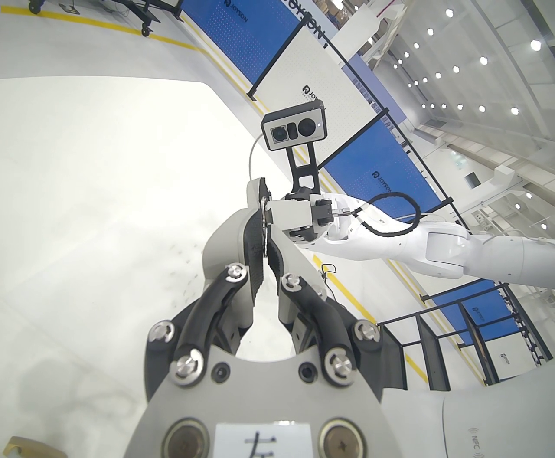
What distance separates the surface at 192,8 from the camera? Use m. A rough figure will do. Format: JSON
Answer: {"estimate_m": 2.4}
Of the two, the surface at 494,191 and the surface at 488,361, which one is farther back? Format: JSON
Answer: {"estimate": "surface at 494,191"}
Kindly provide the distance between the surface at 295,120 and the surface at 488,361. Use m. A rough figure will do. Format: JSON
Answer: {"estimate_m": 2.1}
